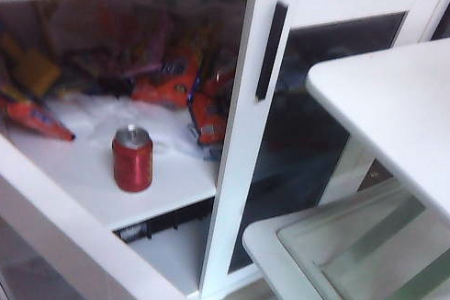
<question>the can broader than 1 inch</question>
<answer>Yes.</answer>
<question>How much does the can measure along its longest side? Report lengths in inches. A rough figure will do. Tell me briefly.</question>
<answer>The actual length of the can is close to 5 inches.</answer>
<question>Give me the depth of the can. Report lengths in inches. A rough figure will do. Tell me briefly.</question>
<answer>The depth of the can is 27 inches.</answer>
